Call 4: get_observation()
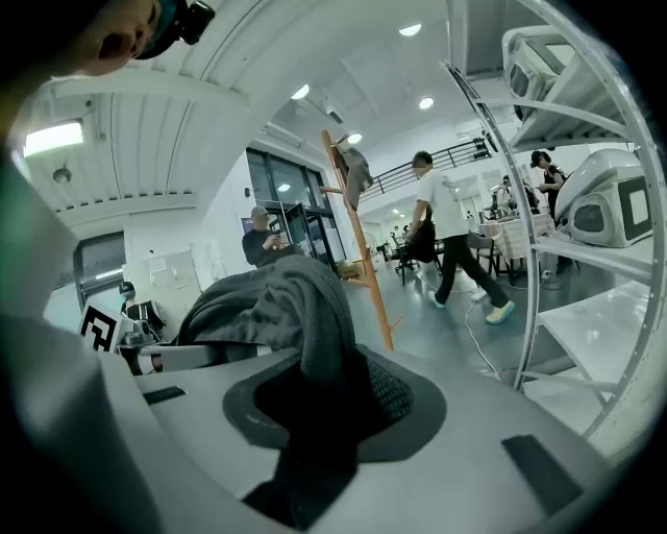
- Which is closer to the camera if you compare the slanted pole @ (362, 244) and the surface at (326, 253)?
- the slanted pole @ (362, 244)
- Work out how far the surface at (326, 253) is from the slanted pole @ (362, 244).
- roughly 4.74 m
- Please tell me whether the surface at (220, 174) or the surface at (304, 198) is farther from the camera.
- the surface at (304, 198)
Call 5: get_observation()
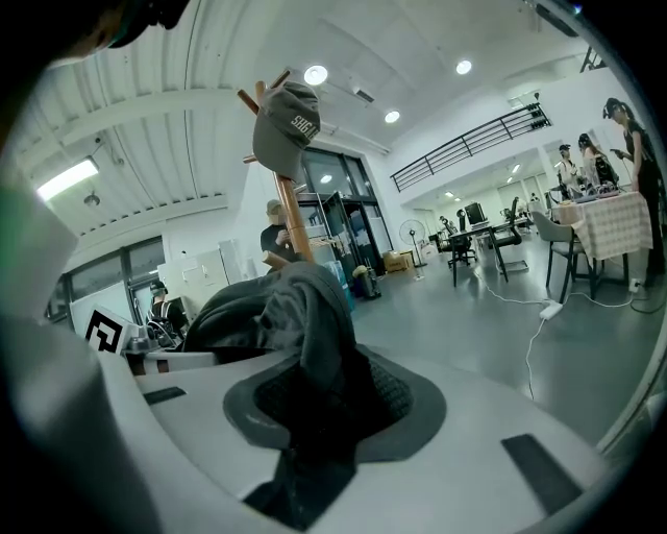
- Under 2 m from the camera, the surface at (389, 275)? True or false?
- false
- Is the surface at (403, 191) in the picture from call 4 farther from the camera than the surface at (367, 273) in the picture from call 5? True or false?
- true
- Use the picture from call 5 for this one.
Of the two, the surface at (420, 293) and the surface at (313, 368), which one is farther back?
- the surface at (420, 293)
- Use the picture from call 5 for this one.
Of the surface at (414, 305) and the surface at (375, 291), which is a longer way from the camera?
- the surface at (375, 291)
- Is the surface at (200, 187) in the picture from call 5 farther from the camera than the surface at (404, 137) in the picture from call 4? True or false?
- false
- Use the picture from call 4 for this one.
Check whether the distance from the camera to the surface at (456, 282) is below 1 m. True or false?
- false
